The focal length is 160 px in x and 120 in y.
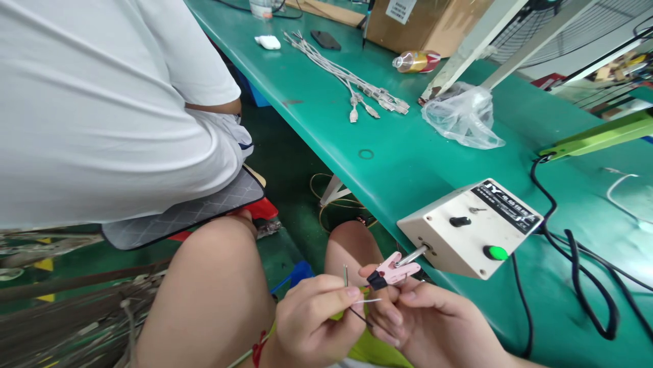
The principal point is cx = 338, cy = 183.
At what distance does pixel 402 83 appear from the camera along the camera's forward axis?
1.863 feet

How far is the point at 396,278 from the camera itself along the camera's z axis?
0.530ft

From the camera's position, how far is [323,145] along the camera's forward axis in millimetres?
292

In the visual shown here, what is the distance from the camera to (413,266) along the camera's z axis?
0.166 metres

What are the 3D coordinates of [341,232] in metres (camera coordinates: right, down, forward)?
(0.007, 0.178, 0.431)

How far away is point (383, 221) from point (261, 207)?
750 millimetres

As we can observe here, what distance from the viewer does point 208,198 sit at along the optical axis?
0.452m

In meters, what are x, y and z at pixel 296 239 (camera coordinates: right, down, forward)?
(-0.243, 0.434, 0.916)

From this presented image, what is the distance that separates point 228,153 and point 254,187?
16.5 cm

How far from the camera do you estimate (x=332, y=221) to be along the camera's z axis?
0.996m

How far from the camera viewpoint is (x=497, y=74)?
53.2 cm

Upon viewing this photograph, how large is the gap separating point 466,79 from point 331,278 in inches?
44.06

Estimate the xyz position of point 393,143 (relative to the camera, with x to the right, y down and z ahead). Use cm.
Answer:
(11.2, -10.7, 32.6)

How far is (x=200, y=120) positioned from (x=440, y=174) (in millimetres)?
532

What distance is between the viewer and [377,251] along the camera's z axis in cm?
37.7

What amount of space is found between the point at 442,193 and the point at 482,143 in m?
0.221

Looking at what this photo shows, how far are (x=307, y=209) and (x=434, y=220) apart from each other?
908 mm

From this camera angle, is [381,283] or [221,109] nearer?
[381,283]

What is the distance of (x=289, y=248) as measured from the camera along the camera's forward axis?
876 millimetres
